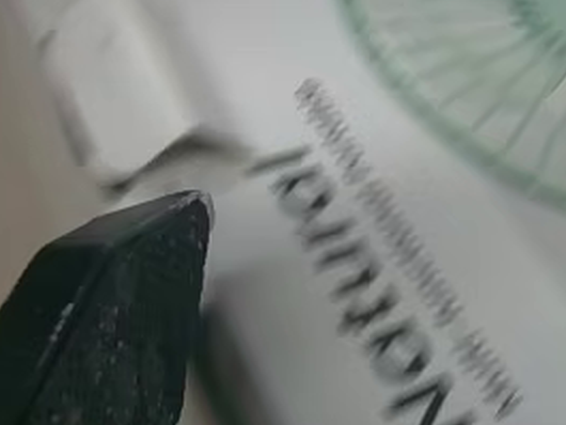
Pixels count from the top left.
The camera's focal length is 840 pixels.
**How far do you reckon the spot at pixel [203, 212] is from the spot at pixel [312, 221] (millimetres)? Answer in JSON.**
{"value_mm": 17}

**Tell me the distance between the spot at pixel [462, 295] and the spot at pixel [122, 406]. [millimetres] Answer in JSON.**
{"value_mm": 53}

**What is the distance between the camera and the spot at pixel [22, 18] (millimetres)? Answer in JSON.**
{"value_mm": 136}

**What's the spatial distance between the spot at pixel [22, 18] and the spot at pixel [289, 419] (millimetres)? Answer in JSON.**
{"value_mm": 76}

**How far away from the viewer does the spot at pixel [122, 406] sit (millimetres)? Answer in JSON.**
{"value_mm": 78}

**Estimate depth: the spot at pixel [203, 212]. [millimetres] Answer in JSON.**
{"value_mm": 107}

**What's the camera depth reading for the spot at pixel [289, 419] (millimetres)? Answer in JSON.**
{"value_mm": 101}

